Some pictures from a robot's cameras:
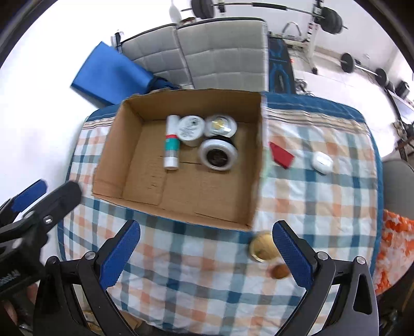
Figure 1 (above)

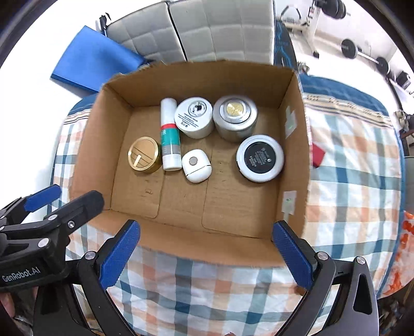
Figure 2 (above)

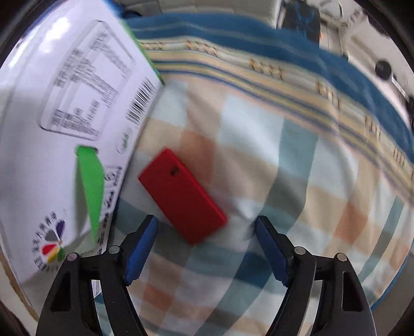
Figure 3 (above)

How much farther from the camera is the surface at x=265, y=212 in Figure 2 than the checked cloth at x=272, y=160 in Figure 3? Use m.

0.142

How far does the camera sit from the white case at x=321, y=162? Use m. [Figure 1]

0.298

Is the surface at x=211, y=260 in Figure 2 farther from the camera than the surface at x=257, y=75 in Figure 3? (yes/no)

Yes

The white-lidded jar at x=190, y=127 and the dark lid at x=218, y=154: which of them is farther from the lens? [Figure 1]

white-lidded jar

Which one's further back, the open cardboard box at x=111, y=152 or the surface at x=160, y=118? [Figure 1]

surface at x=160, y=118

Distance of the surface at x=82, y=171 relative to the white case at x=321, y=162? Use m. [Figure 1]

0.736

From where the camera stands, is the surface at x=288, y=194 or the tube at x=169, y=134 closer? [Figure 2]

surface at x=288, y=194

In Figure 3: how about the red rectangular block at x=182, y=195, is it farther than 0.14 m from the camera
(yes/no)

No

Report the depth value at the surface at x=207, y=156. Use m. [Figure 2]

0.273

